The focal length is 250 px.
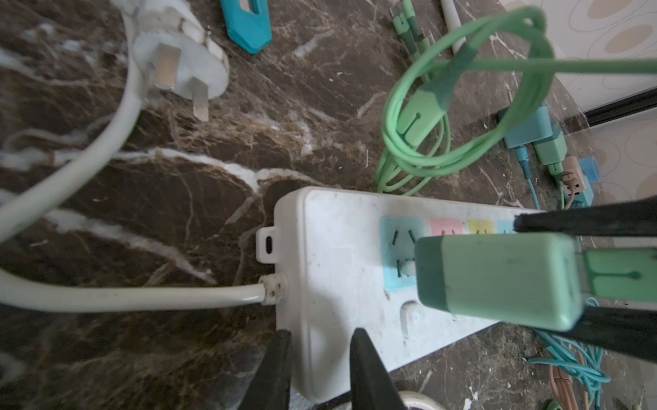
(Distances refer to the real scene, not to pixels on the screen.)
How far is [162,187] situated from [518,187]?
36.7cm

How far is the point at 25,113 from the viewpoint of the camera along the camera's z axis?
8.0cm

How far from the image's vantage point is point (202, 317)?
10.0cm

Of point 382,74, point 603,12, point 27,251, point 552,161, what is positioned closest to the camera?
point 27,251

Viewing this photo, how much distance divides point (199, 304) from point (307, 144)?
92mm

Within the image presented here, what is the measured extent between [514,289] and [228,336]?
106mm

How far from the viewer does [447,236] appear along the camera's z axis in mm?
94

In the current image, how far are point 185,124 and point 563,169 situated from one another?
47.7 centimetres

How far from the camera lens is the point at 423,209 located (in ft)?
0.475

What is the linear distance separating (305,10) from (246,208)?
0.128 m

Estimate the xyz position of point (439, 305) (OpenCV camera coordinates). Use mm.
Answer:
(41, 35, 95)

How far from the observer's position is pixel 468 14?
1.030 ft

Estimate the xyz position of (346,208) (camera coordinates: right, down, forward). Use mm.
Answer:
(8, 1, 112)

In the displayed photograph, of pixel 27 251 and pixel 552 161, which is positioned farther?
pixel 552 161

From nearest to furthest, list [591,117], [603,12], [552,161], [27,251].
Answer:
[27,251]
[552,161]
[603,12]
[591,117]

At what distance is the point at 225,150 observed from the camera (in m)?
0.116

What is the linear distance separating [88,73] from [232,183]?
64 mm

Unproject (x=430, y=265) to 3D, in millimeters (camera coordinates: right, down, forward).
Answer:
(39, 22, 97)

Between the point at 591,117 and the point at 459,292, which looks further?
the point at 591,117

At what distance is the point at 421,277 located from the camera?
0.100 meters

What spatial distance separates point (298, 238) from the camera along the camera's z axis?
99mm

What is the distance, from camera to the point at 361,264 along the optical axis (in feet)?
0.366

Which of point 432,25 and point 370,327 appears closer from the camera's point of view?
point 370,327
